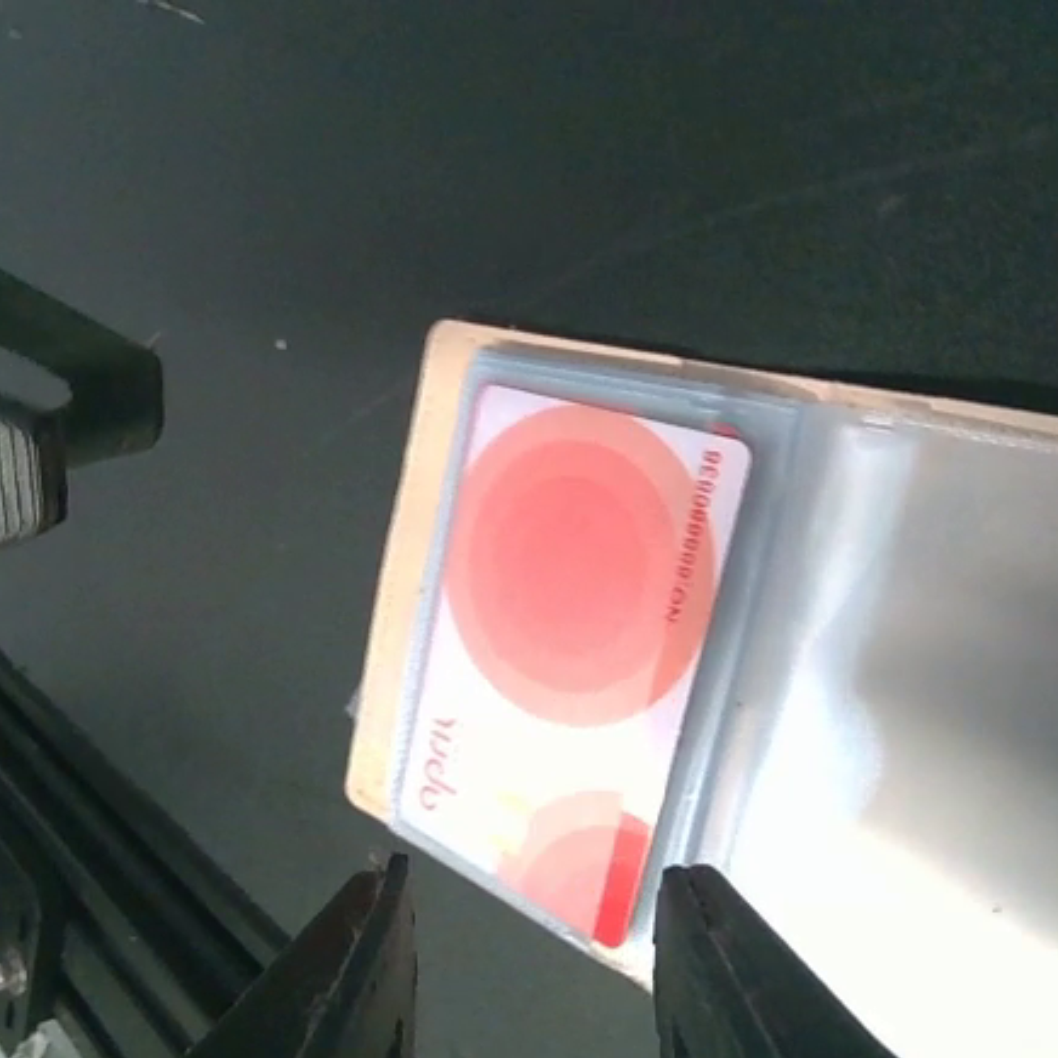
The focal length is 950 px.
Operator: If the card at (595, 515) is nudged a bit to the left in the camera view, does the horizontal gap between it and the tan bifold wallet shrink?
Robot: no
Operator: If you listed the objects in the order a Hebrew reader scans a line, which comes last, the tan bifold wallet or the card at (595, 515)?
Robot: the card
